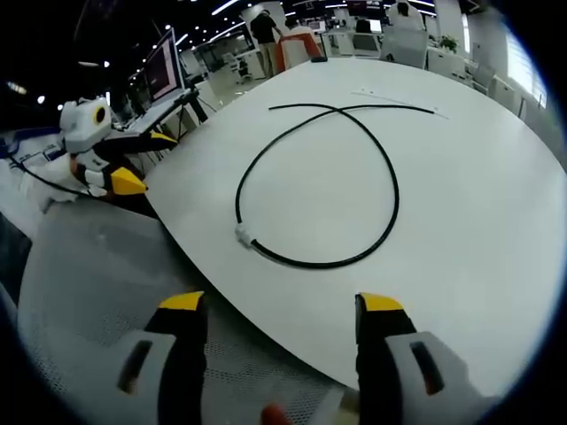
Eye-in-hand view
> How much depth separates pixel (264,281) from pixel (182,103) (meters)?
Roughly 0.225 metres
> How far is pixel (426,112) beyond pixel (256,311) as seen from the camera (meters)?
Roughly 0.120 metres
> Which one's further back, pixel (213,81) or pixel (237,170)?
Pixel (213,81)
> How far does pixel (161,237) lie from the point of view of this shot (meters)?
Roughly 0.308 metres
